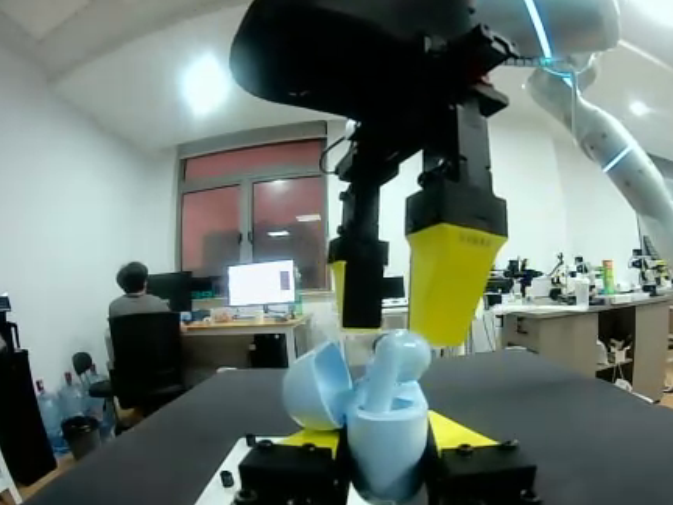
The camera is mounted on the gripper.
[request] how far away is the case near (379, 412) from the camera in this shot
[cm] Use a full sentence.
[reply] The z-distance from the camera to the case near (379, 412) is 7.7 cm.
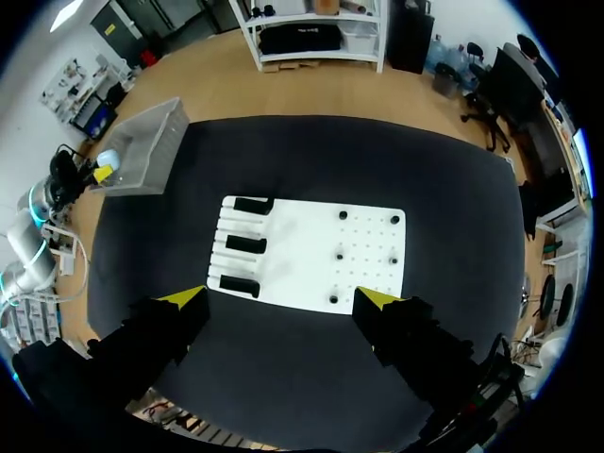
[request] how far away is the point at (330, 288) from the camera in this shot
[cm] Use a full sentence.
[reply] The z-distance from the camera to the point at (330, 288) is 26.4 cm.
